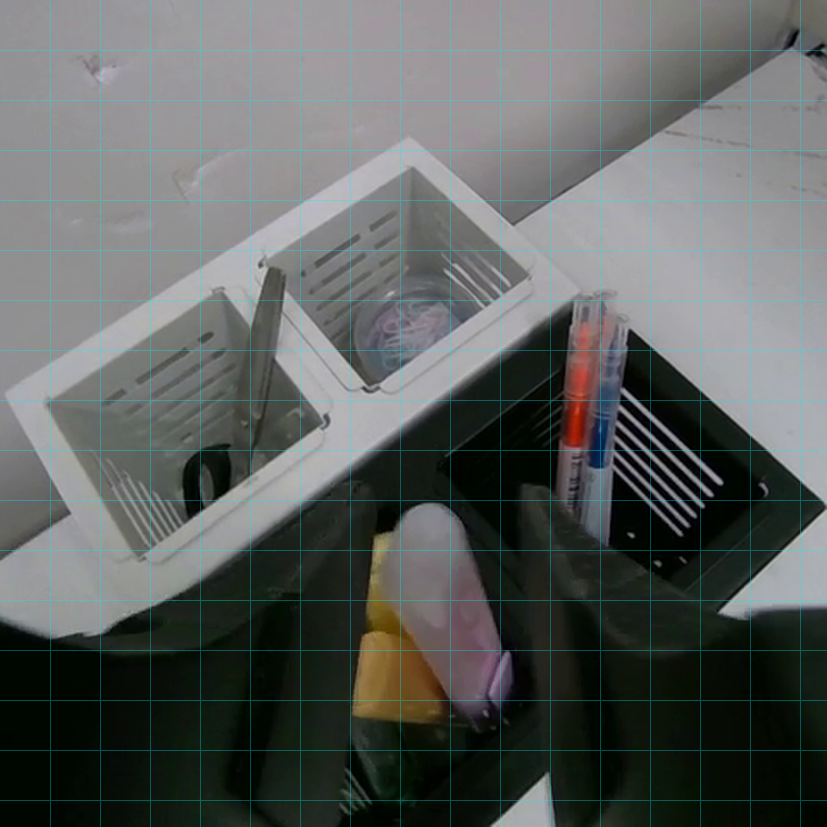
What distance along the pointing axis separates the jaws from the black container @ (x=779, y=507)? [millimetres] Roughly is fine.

The black container @ (x=779, y=507) is 28 millimeters ahead.

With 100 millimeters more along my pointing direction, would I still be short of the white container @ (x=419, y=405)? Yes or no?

no

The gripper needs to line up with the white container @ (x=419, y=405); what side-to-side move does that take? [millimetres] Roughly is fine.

Best guess: 12 millimeters to the left.

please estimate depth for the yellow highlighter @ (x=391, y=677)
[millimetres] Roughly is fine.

193 millimeters or so.

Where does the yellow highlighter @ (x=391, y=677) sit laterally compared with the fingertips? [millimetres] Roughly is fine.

It's 18 millimeters to the left.

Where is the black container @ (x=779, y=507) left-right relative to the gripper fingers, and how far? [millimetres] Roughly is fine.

My estimate is 100 millimeters to the right.

